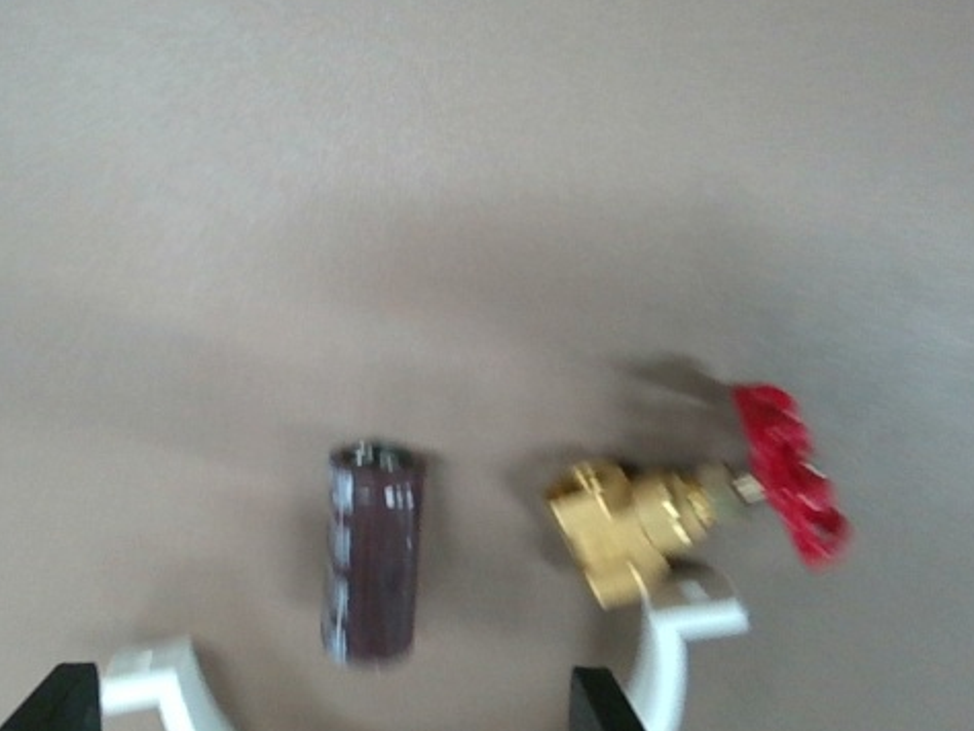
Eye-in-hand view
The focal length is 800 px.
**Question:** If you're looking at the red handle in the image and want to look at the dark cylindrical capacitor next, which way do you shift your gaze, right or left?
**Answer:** left

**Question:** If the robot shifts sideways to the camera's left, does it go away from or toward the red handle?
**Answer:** away from

